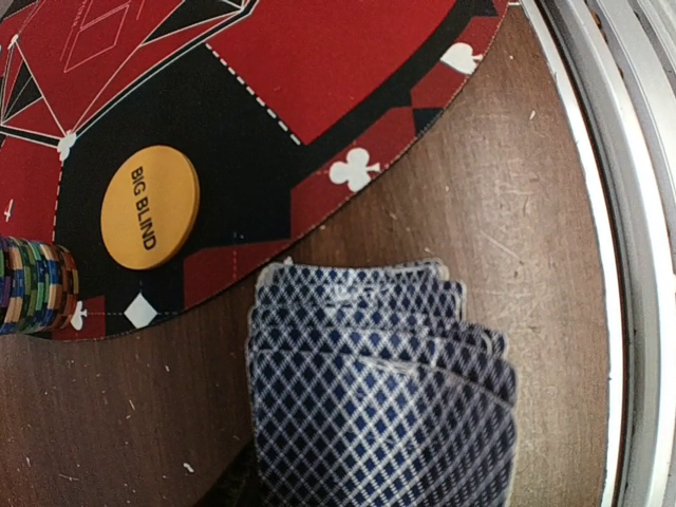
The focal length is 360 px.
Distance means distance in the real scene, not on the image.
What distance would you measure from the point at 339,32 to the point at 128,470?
20.1 cm

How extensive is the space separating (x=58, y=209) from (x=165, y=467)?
128mm

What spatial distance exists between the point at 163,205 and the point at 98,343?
0.07 meters

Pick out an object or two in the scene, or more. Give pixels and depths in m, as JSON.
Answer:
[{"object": "orange button", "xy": [149, 208], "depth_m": 0.117}]

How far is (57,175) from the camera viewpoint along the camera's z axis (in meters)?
0.13

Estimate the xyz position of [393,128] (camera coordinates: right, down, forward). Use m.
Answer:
(0.015, -0.044, 0.110)

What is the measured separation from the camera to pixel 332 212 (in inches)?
4.35

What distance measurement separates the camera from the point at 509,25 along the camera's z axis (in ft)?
0.36

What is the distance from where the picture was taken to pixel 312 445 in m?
0.06

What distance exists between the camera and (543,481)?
9.3 cm

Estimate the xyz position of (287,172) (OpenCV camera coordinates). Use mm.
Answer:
(-20, -30, 114)

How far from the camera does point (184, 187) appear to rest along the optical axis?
0.380ft

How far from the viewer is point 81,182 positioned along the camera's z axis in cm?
13.0

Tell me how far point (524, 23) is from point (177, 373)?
0.19 meters

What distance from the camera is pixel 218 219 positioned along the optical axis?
11.6 cm

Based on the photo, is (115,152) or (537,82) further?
(115,152)
